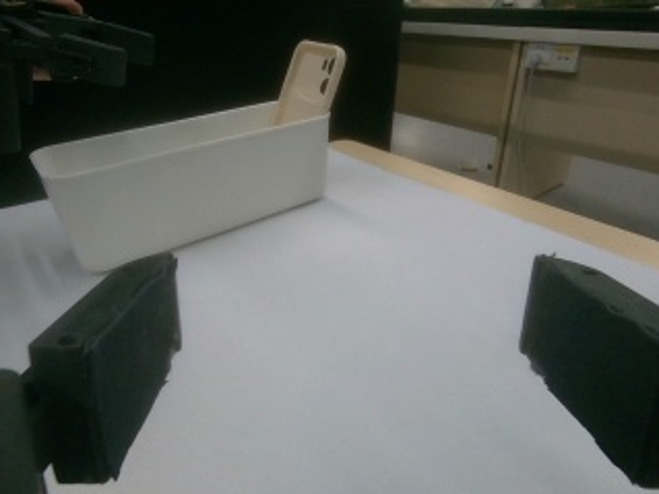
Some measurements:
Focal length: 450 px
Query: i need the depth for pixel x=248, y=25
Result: 106.7 centimeters.
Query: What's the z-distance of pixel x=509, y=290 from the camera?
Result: 36.0 centimeters.
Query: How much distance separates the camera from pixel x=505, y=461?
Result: 23.3 centimeters.
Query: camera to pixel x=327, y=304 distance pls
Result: 34.7 centimeters.
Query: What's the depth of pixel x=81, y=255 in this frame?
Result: 37.2 centimeters.
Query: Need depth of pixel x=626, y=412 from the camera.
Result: 7.8 centimeters.
